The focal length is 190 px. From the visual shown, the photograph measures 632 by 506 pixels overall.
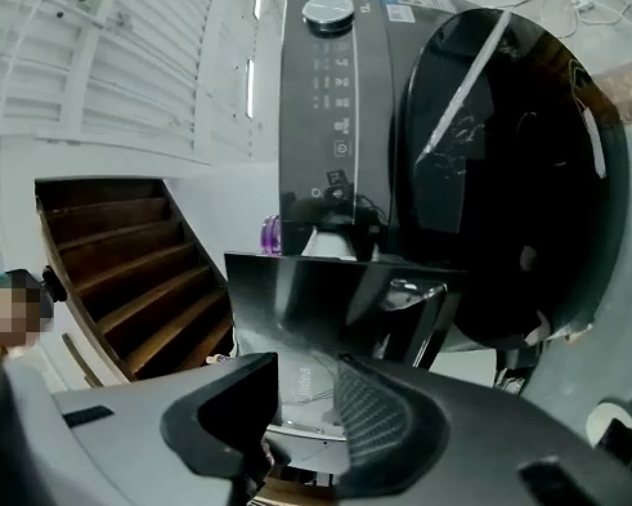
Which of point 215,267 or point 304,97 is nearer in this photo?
point 304,97

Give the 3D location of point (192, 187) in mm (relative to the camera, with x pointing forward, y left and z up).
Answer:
(1716, 1239, 678)

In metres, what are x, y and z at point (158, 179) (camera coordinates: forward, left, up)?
(1.585, 1.583, 0.768)

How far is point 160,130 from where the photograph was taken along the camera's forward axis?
61.07 inches

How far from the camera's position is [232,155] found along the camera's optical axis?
10.285 feet

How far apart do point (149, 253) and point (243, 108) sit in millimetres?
3446

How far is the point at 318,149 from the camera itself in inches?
8.16

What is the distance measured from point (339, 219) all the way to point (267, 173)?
1.73m

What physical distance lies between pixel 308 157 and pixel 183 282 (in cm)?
160.7

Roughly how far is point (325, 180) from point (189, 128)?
2.87 meters

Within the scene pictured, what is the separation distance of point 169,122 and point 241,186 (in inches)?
49.97

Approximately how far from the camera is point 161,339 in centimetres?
99.9

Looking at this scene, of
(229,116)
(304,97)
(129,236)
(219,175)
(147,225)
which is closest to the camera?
(304,97)

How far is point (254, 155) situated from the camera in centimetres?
394.7

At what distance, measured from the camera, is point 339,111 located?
192 millimetres

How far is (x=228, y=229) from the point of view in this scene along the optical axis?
1755mm

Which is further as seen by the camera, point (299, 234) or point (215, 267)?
point (215, 267)

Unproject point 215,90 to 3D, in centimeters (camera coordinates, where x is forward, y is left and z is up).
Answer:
(229.4, 148.7, 251.6)

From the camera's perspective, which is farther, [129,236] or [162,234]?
[162,234]

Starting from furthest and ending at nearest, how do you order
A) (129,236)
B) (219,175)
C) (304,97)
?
(219,175) → (129,236) → (304,97)

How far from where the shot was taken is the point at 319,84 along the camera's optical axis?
0.19m

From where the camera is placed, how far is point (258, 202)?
1.74 m

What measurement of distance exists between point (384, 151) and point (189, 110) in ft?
9.74
